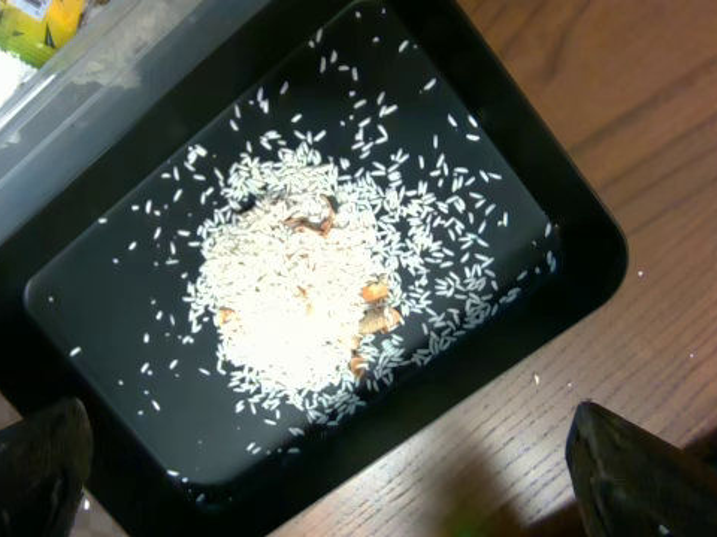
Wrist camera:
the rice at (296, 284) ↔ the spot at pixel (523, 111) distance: 13.0 centimeters
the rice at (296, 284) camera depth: 24.6 centimeters
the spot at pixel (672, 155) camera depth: 24.2 centimeters
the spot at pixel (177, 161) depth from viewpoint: 23.6 centimeters
